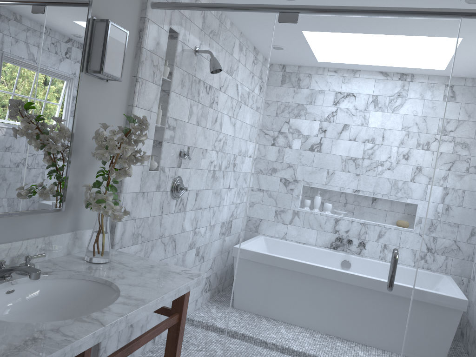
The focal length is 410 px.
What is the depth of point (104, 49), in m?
1.942
